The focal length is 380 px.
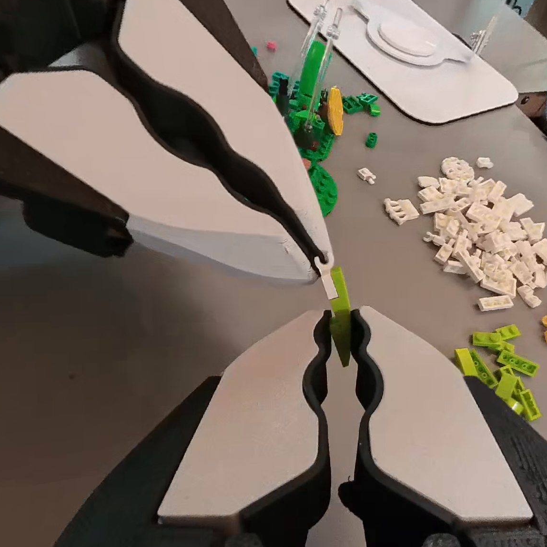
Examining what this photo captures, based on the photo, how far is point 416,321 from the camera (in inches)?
8.52

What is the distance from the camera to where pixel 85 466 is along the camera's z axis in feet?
0.524

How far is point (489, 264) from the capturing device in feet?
0.789

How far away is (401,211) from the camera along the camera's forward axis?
0.889ft

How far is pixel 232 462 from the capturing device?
7.1 centimetres

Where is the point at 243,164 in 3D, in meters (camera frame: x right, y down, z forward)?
(-0.007, -0.030, 0.121)

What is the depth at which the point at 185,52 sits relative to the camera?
128mm

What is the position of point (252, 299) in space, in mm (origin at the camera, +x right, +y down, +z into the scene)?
(-9, 16, 216)

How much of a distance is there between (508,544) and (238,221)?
99 mm

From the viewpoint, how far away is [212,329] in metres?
0.202

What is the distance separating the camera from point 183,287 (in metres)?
0.218

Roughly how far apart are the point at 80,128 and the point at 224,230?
4.2cm

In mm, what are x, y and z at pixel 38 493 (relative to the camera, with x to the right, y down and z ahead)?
(-87, 85, 153)

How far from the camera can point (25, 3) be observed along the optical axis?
0.122m
